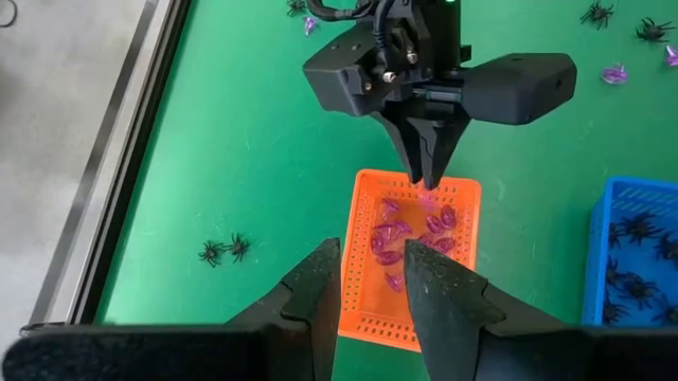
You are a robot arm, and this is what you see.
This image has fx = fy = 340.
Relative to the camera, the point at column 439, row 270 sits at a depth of 3 in.
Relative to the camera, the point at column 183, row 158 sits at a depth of 18 in.
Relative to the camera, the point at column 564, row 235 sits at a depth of 13 in.
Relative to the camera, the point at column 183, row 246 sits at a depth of 16 in.
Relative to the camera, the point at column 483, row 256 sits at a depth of 13 in.
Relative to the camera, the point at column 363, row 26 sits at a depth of 8 in.
